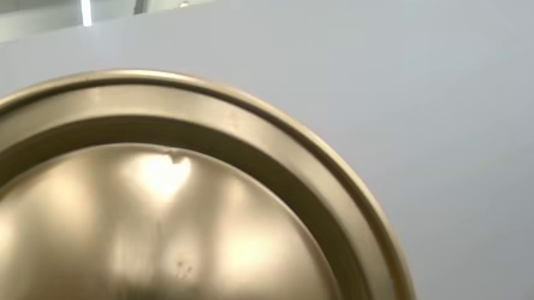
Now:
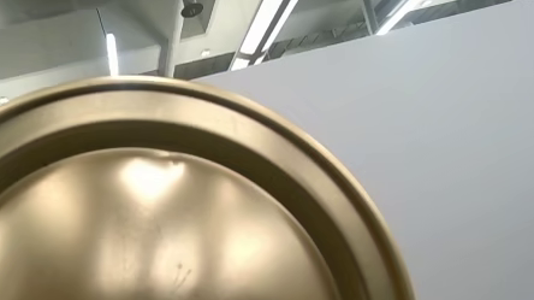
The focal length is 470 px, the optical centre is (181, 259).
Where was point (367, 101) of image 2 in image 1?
[357, 45]
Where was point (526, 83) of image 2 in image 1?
[519, 36]
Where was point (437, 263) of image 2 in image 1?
[416, 220]
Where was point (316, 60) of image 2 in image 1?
out of view
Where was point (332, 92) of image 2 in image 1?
[321, 32]
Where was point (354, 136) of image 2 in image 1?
[341, 82]
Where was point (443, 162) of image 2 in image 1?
[429, 115]
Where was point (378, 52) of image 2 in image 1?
out of view
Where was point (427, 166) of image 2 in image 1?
[413, 119]
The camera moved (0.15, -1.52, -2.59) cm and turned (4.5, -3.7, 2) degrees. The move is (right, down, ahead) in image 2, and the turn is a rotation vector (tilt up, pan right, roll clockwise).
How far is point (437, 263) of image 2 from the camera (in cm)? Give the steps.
In image 1: (416, 220)
Lens distortion: small
With the camera's turn undone = (416, 220) rotated by (-4.5, 3.7, -2) degrees = (453, 247)
Parallax in x = 453 - 437 = 16 px
Pixels from centre = 453 - 181 = 272 px
Depth = (focal length * move right - pixels from centre * move ahead) / parallax = (470 * 0.15 - 272 * (-2.59)) / 16 = (70.5 - (-704.48)) / 16 = 774.98 / 16 = 48.4 cm
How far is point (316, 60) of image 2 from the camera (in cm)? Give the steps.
In image 1: out of view, so can't triangulate
Depth: about 46.6 cm
